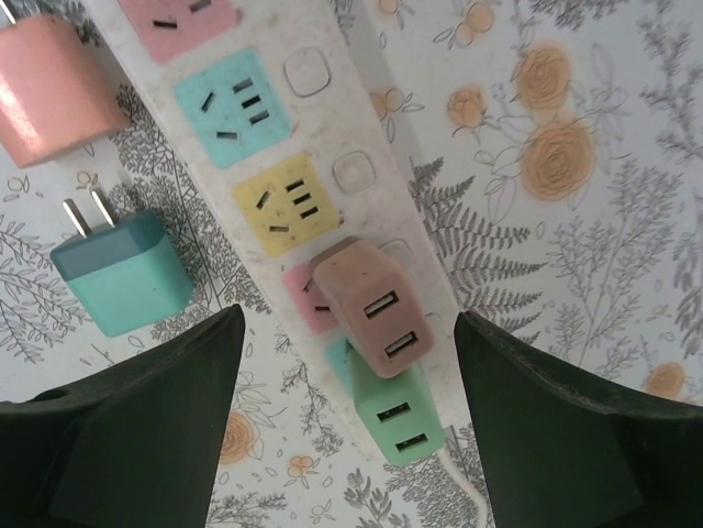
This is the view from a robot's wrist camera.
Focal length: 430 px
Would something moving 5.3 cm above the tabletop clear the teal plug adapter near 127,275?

Yes

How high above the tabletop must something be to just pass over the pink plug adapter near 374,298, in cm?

7.9

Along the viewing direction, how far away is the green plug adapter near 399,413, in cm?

16.4

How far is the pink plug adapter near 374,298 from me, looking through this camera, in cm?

14.4

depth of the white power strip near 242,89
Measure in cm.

16.1

